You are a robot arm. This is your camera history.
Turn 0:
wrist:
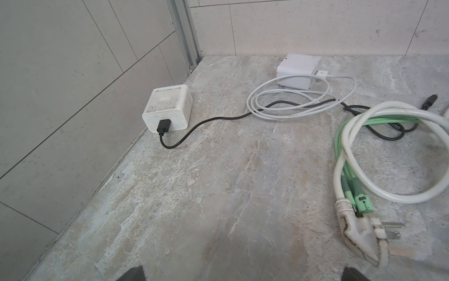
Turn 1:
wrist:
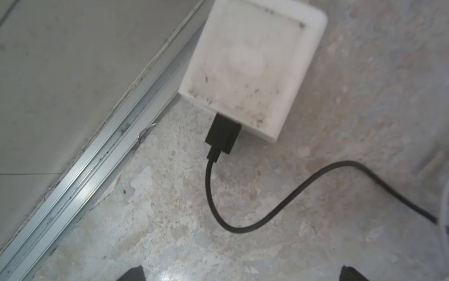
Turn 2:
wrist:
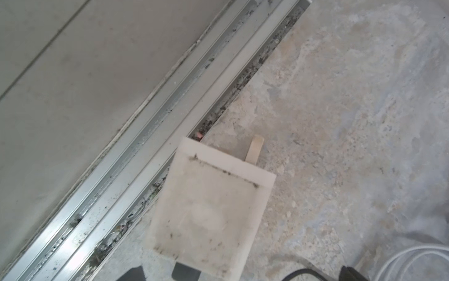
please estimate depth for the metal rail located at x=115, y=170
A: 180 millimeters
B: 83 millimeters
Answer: A
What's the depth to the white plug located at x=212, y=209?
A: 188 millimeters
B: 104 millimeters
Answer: B
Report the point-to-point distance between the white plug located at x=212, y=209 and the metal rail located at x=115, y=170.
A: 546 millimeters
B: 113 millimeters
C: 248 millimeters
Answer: B
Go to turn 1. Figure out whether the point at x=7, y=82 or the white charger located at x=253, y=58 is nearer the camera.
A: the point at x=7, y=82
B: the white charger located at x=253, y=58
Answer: B
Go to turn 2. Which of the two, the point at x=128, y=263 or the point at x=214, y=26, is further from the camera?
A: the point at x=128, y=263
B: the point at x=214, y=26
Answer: B
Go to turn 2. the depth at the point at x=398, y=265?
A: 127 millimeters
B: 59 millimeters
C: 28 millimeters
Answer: A
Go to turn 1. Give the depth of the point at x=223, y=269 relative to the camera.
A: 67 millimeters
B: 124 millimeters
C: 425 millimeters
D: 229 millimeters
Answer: B
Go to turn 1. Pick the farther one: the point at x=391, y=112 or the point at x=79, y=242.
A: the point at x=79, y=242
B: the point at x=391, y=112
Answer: A
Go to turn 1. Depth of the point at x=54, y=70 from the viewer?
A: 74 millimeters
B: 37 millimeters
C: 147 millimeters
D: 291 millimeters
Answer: C
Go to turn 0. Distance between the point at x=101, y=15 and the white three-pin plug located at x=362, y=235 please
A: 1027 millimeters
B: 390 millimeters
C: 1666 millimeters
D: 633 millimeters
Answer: B
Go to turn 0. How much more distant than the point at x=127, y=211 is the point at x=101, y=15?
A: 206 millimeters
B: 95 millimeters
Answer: B
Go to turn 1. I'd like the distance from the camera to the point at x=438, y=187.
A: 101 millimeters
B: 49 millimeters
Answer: A
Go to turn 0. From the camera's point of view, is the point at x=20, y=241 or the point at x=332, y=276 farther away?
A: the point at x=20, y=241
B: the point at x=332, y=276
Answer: A
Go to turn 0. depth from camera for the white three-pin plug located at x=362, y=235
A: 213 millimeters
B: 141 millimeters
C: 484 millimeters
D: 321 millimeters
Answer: B
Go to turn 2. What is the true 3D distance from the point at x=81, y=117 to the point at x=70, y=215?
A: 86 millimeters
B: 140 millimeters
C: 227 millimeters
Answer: A
